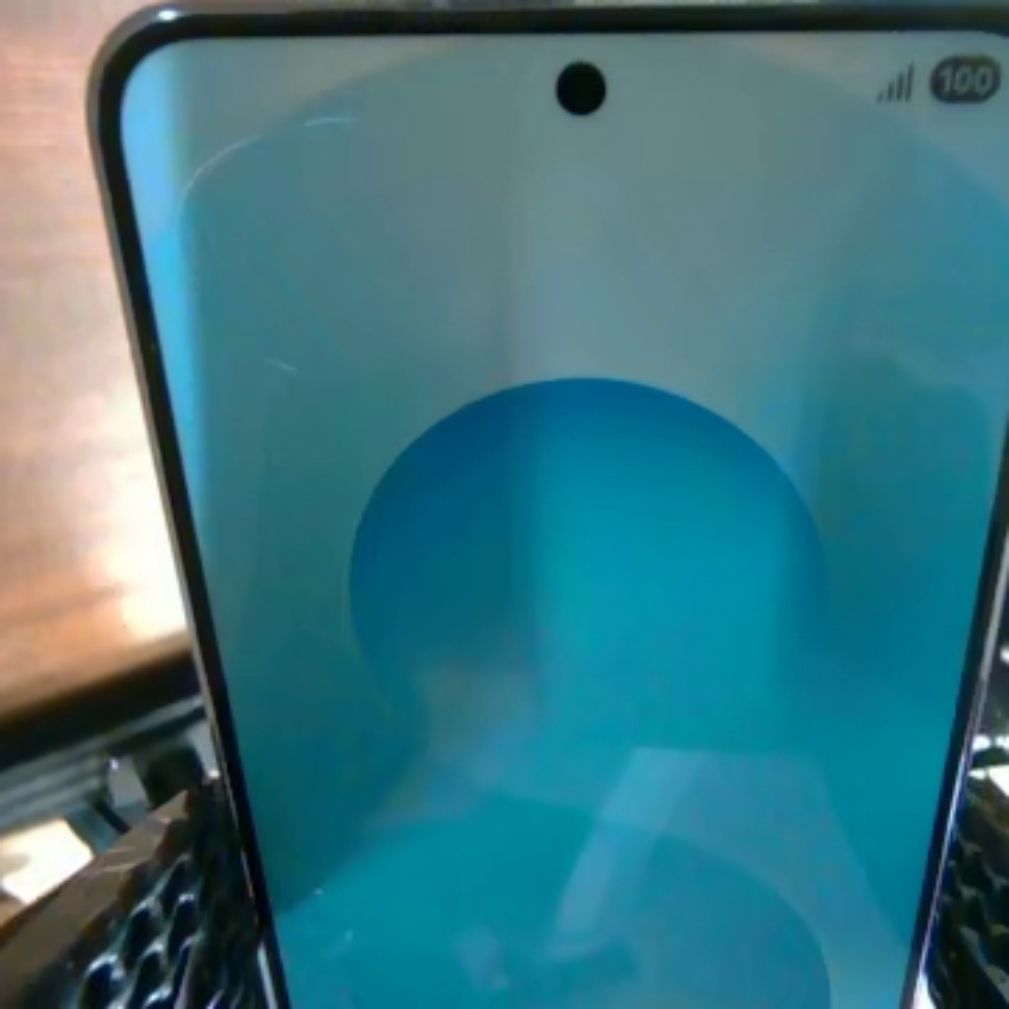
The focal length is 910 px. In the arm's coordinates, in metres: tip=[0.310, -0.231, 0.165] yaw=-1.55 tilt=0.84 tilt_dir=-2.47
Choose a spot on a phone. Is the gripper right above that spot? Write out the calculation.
Phone: pixel (587, 270)
Spot straight below the gripper: (590, 827)
Error right in the picture ≈ 0.019 m
Error up in the picture ≈ 0.045 m
Picture right, in the arm's axes = (cos(yaw), sin(yaw)) = (cos(-1.55), sin(-1.55)) = (0.021, -1.000)
Picture up, in the arm's axes = (-sin(yaw), cos(yaw)) = (1.000, 0.021)
Move = error right · picture right + error up · picture up = 0.019 · (0.021, -1.000) + 0.045 · (1.000, 0.021) = (0.045, -0.018) m
New position = tip + move = (0.310, -0.231) + (0.045, -0.018) = (0.355, -0.249) m
Distance to move = √(0.045² + (-0.018)²) = 0.048 m
Lined up (within 0.02 m)? 0.048 ≥ 0.02, so no
